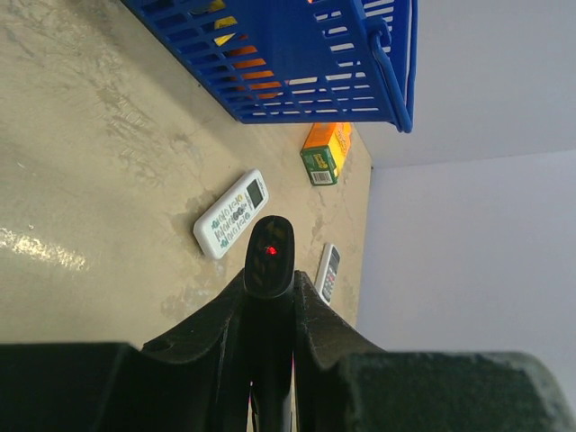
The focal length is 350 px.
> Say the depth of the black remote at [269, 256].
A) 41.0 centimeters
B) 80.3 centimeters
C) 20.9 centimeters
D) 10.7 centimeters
D
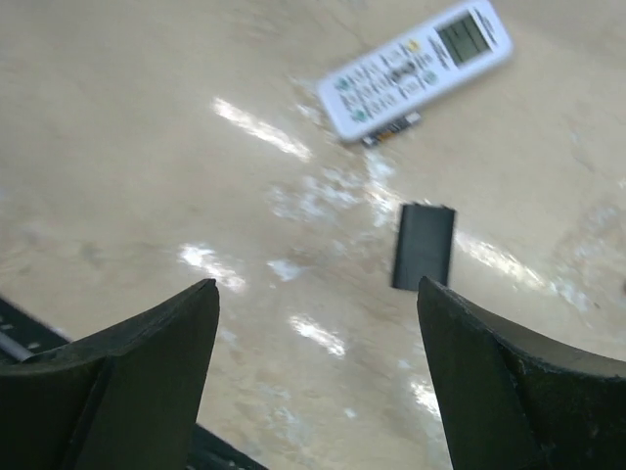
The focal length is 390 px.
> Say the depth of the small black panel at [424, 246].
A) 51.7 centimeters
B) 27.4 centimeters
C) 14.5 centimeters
B
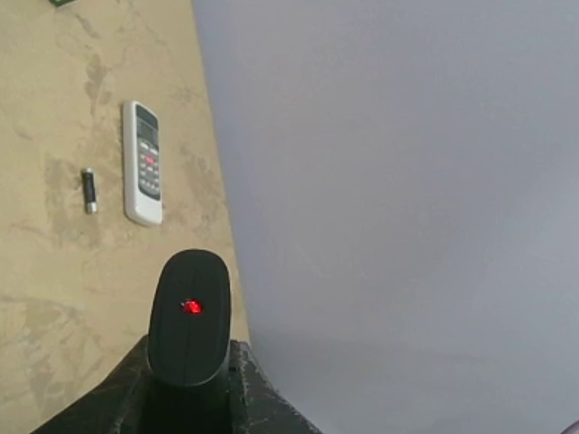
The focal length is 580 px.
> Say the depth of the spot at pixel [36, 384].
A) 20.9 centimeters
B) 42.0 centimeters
B
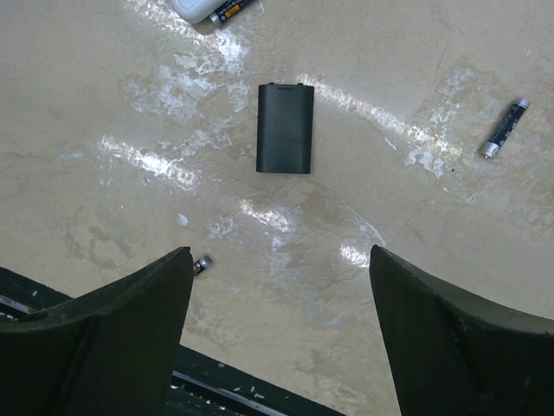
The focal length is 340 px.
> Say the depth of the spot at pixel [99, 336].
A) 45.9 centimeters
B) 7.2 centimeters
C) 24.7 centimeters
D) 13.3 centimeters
B
